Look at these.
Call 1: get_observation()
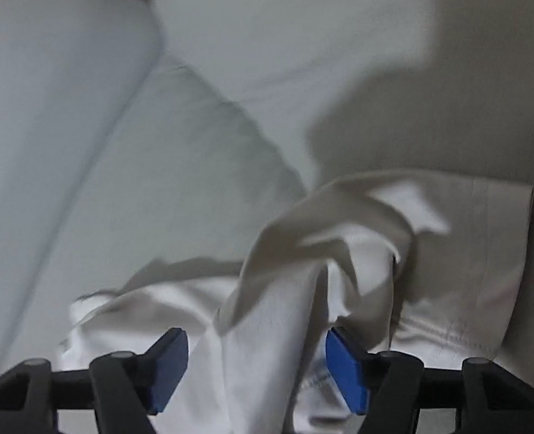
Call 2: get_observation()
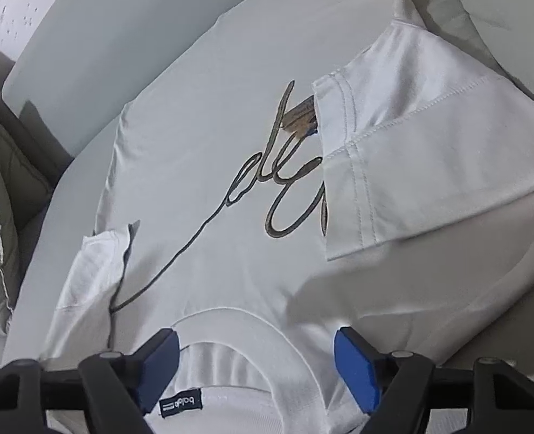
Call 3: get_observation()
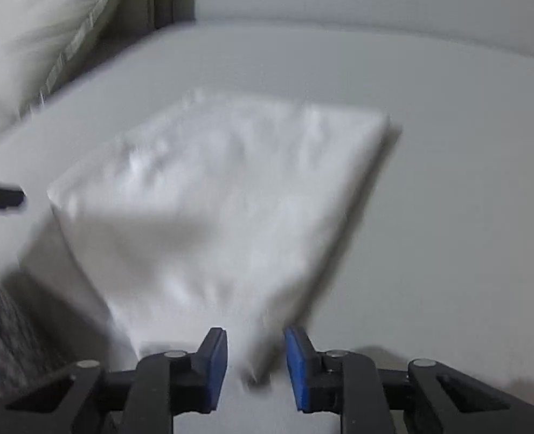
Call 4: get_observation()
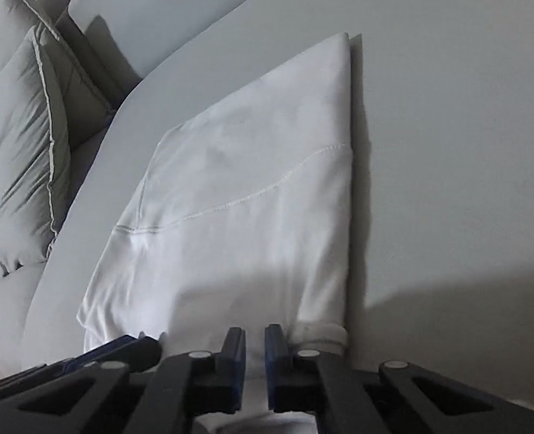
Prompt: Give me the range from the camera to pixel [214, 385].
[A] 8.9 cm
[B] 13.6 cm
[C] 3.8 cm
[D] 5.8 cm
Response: A

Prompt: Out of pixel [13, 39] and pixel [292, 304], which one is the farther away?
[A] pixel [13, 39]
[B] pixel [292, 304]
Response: A

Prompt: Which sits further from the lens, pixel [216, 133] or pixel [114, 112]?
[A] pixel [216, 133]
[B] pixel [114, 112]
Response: B

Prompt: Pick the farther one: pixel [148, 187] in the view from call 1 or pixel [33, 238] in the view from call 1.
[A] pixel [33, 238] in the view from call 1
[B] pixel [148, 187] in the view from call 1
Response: A

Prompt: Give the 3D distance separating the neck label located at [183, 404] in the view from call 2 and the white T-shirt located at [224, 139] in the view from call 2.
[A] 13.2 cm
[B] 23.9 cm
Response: B

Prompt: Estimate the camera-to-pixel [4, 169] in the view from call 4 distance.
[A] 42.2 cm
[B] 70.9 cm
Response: B

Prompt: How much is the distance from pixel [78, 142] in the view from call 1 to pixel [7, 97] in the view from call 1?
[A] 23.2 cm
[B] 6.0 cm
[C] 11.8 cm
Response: C

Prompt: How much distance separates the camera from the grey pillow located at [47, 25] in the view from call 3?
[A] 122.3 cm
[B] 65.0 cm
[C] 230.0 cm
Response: B

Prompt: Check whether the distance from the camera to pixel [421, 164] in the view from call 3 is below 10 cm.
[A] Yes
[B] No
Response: B

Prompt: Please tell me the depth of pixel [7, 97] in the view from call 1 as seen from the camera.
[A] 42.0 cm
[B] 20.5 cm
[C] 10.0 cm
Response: A

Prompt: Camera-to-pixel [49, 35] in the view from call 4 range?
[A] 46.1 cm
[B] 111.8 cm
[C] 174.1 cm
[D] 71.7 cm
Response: D

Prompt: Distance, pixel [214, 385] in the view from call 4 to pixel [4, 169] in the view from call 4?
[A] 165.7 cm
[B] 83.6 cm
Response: B

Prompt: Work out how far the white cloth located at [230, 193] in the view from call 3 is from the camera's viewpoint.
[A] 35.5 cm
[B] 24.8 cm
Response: A

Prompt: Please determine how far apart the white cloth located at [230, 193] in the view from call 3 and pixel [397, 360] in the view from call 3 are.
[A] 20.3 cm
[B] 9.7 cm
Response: A

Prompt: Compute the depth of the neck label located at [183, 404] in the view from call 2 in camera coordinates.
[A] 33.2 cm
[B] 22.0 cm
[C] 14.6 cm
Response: B

